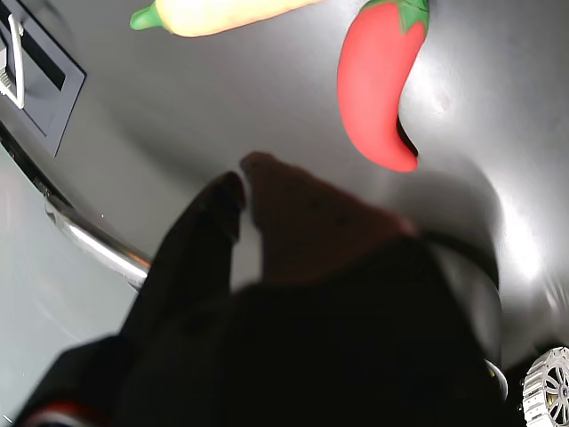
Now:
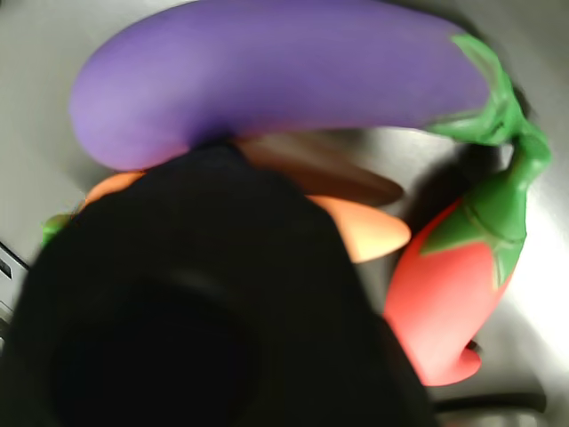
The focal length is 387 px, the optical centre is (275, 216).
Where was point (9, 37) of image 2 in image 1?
out of view
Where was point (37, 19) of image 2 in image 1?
out of view
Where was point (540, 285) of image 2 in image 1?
[465, 71]
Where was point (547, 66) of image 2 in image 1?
out of view
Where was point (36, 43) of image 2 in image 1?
out of view
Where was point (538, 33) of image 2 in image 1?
out of view
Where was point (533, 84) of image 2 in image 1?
out of view
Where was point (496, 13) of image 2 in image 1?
out of view
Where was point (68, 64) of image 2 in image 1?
out of view
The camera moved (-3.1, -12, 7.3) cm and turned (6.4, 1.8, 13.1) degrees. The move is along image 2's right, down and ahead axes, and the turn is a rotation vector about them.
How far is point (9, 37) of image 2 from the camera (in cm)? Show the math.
Match in image 1: out of view, so can't triangulate
Depth by eye: about 11.3 cm
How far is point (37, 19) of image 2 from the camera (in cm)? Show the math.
Match in image 1: out of view, so can't triangulate
Depth by eye: about 10.7 cm
